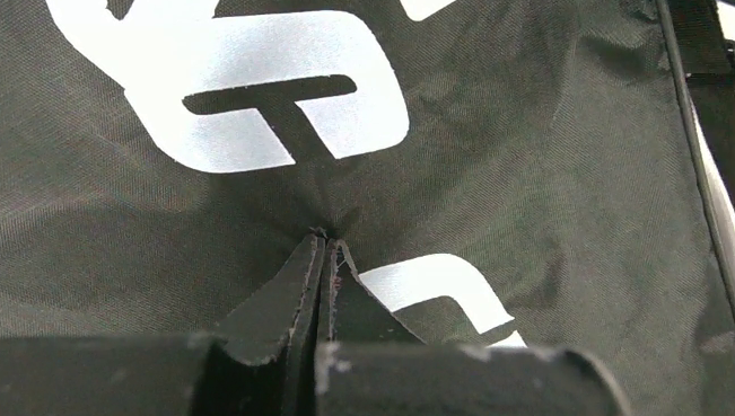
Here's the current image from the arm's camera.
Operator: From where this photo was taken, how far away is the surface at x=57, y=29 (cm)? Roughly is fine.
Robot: approx. 11cm
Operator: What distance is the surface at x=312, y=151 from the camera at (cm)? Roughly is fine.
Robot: approx. 14cm
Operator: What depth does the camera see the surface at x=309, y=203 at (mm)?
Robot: approx. 141mm
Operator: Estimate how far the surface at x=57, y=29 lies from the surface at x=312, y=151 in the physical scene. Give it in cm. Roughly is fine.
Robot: approx. 7cm
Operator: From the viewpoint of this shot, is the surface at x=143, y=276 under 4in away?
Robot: no
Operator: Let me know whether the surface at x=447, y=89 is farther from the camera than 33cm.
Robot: no
